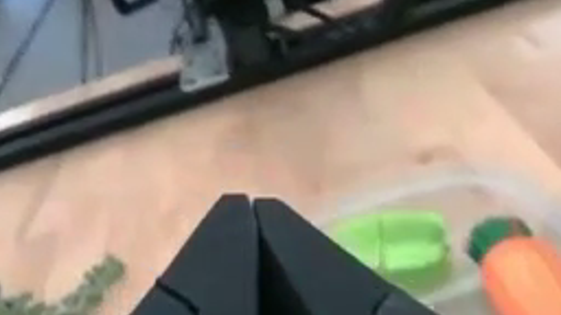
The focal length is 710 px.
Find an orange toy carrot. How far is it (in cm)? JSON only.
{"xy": [535, 292], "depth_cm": 33.8}
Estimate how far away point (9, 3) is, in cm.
526.5
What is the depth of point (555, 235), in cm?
36.4
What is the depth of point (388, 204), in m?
0.432
